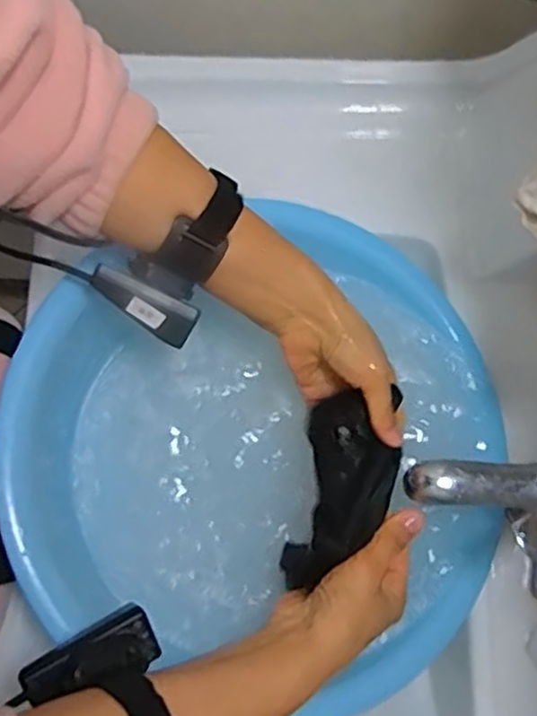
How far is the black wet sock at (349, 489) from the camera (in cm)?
47.5
